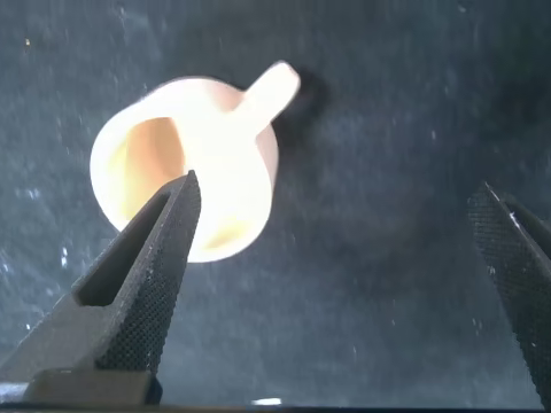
[request] Report the depth value at the small cup at 189,161. In inches, please. Return JSON.
[reply] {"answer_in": 5.9}
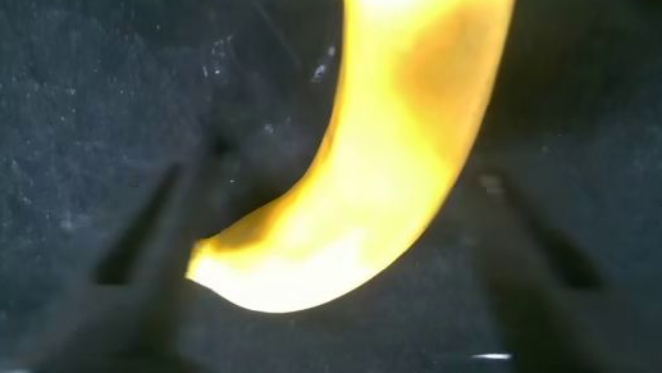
[request] Report the depth value at point 232,74. In inches, please. Return JSON.
[reply] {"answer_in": 4.3}
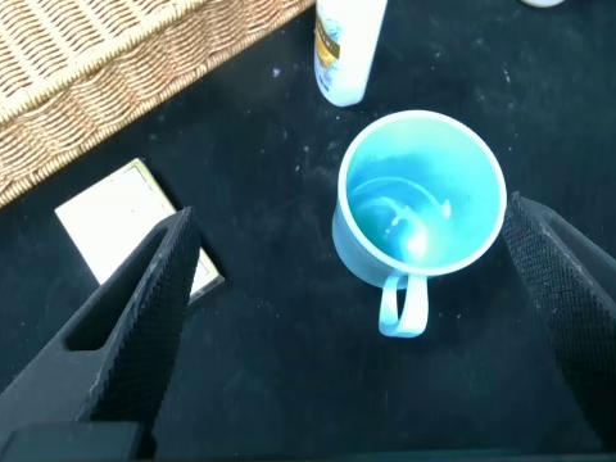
[request] Report the depth value at point 182,282. In inches, please. Return JSON.
[reply] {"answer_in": 4.1}
